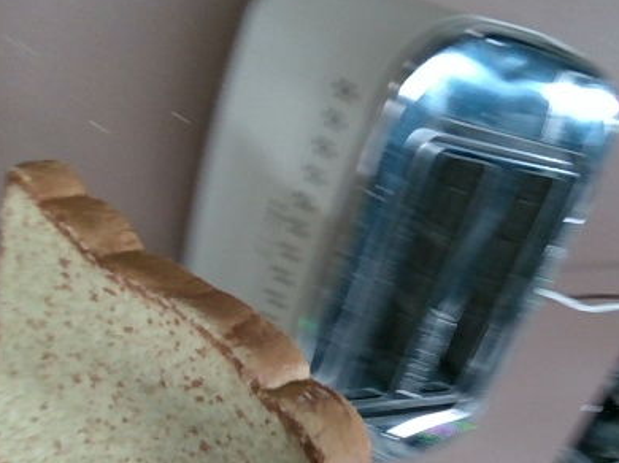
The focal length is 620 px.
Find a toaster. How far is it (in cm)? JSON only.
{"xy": [407, 148], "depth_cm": 25.3}
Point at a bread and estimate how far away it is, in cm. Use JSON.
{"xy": [146, 401], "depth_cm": 17.6}
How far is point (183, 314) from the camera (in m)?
0.160
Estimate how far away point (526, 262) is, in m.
0.341
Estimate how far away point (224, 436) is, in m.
0.161
